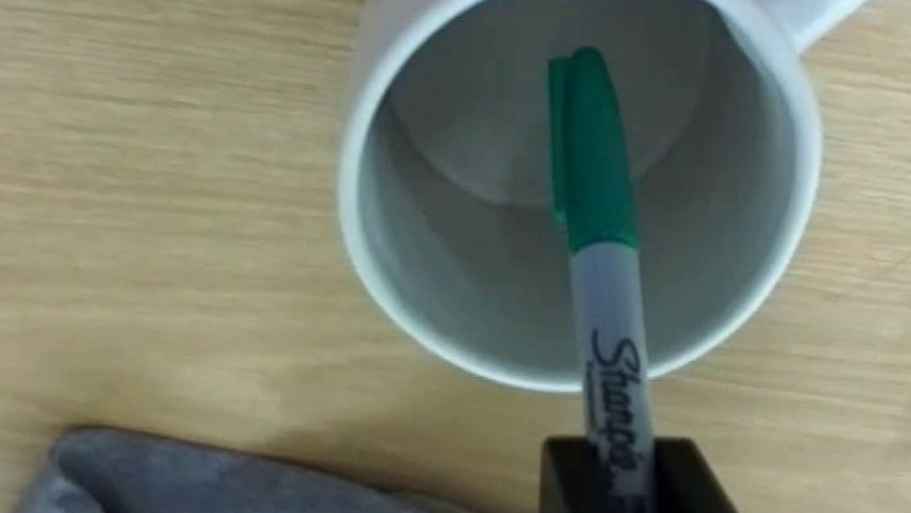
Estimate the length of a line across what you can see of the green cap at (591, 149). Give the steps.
True size: about 1.5 cm
Opposite edges: (550, 154), (625, 146)
Size in pixels = sqrt((625 - 550)^2 + (154 - 146)^2) = 75 px
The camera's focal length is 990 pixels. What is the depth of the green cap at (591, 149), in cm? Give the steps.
Distance from the camera = focal length * true size / size in pixels = 990 * 1.5 / 75 = 19.8 cm
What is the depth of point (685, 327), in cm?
20.8
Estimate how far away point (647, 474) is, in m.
0.16
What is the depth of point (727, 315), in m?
0.20
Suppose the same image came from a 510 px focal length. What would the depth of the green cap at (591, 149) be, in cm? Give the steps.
Distance from the camera = focal length * true size / size in pixels = 510 * 1.5 / 75 = 10.2 cm
